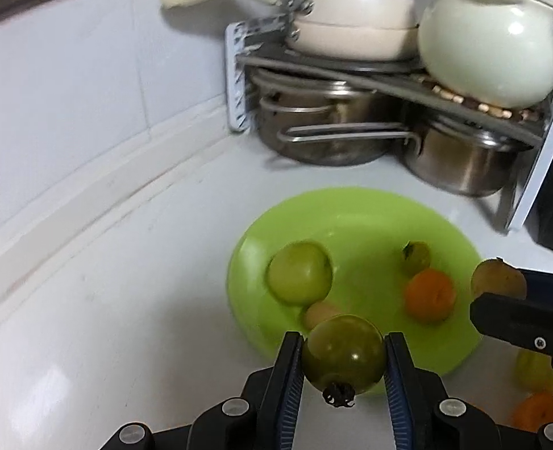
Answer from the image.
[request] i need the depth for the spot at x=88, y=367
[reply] 239 mm.
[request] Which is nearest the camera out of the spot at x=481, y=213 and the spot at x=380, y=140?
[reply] The spot at x=481, y=213.
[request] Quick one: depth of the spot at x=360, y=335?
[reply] 102 mm.
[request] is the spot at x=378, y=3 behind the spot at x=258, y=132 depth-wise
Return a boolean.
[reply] False
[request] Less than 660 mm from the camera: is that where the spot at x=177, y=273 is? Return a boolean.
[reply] True
